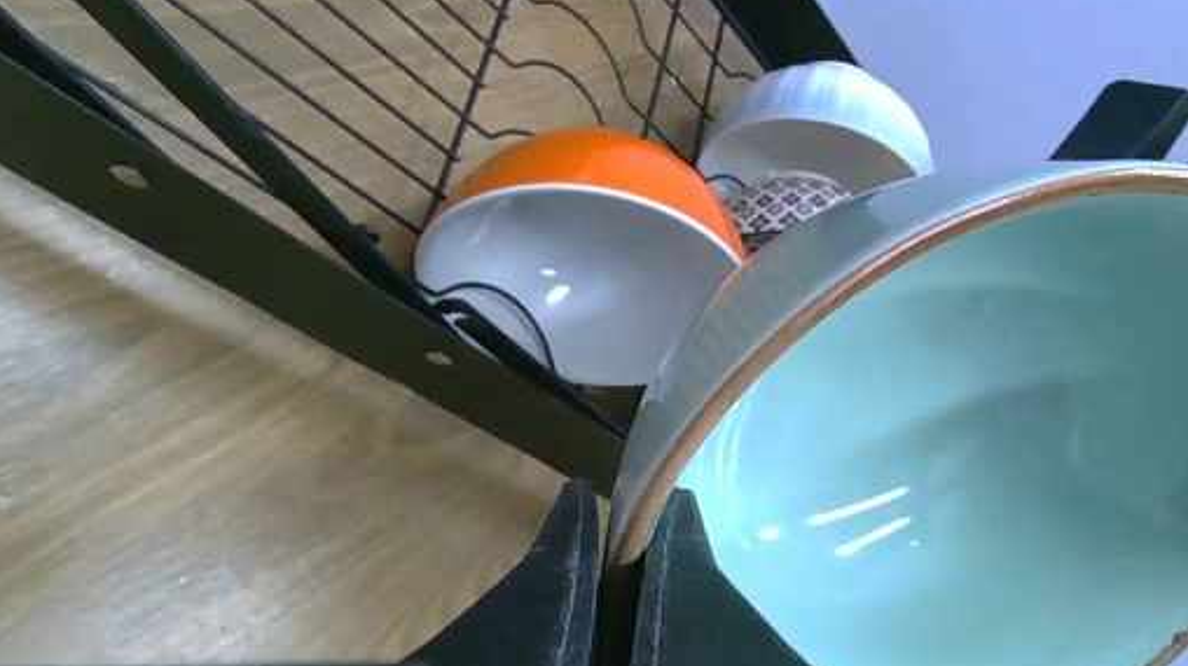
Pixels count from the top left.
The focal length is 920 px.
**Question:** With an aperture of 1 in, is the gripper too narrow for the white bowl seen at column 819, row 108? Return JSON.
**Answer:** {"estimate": true}

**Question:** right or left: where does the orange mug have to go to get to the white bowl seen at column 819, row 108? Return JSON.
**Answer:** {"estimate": "right"}

